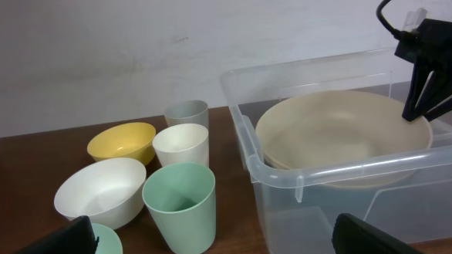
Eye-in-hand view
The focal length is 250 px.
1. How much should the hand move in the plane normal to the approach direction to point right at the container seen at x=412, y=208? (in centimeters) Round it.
Right: 16 centimeters and down: 7 centimeters
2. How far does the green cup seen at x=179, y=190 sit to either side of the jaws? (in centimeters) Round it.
Left: 4 centimeters
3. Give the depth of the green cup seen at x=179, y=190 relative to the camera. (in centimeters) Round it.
29 centimeters
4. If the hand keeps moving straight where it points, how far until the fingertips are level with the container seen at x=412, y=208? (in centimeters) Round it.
9 centimeters
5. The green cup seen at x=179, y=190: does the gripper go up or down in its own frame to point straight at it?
Down
